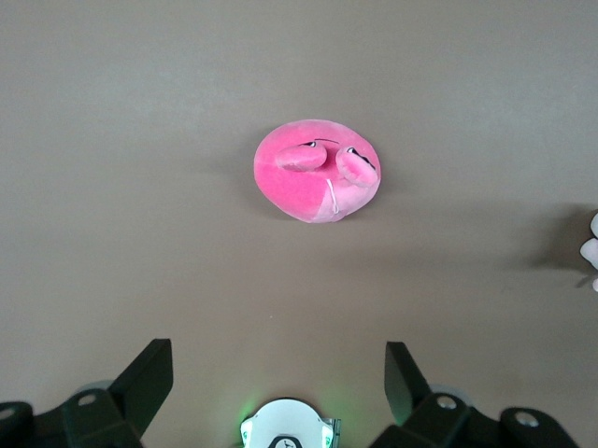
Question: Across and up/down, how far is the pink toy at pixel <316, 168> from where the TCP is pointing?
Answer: right by 2.8 cm, then up by 11.1 cm

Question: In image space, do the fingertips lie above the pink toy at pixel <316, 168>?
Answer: no

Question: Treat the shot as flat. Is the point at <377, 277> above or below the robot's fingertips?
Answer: above

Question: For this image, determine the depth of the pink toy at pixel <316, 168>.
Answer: 46.2 cm

